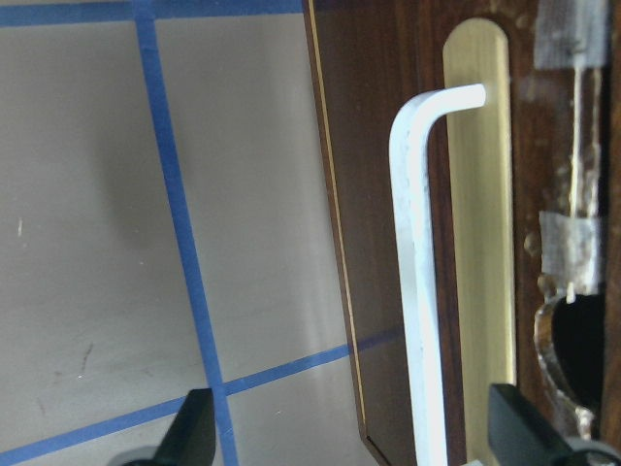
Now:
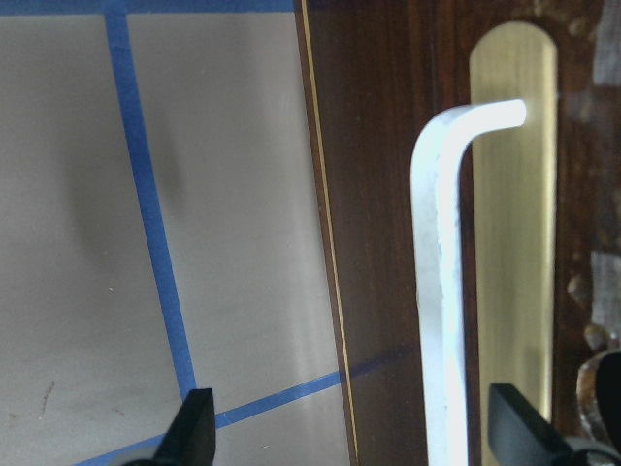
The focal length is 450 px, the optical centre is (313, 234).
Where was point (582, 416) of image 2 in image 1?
[540, 356]
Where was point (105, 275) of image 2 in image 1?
[136, 250]
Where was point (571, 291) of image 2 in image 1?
[527, 247]
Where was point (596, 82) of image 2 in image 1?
[536, 67]
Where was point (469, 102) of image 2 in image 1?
[442, 88]
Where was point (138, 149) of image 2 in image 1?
[164, 139]
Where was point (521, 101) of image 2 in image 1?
[481, 85]
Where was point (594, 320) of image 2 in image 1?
[543, 270]
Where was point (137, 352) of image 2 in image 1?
[164, 320]
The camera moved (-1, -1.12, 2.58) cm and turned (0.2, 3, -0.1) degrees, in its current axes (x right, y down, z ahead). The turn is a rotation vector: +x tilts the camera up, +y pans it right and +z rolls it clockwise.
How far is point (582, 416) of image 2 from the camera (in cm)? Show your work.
Same point in image 1: (540, 356)
Lens distortion: small
Corrected for the turn = (540, 356) rotated by (-0.2, -3, 0.1) degrees = (511, 355)
Disparity in x = 511 - 582 = -71 px
Pixels from centre = 511 - 313 = 198 px
Depth = (focal length * move right - pixels from centre * move ahead) / disparity = (450 * (-1) - 198 * 2.58) / (-71) = (-450 - 510.84) / (-71) = -960.84 / (-71) = 13.5 cm
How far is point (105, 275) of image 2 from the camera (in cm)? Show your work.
Same point in image 1: (136, 250)
Lens distortion: small
Corrected for the turn = (136, 250) rotated by (-0.2, -3, 0.1) degrees = (108, 252)
Disparity in y = 252 - 275 = -23 px
Pixels from centre = 252 - 234 = 18 px
Depth = (focal length * move down - pixels from centre * move ahead) / disparity = (450 * (-1.12) - 18 * 2.58) / (-23) = (-504 - 46.44) / (-23) = -550.44 / (-23) = 23.9 cm
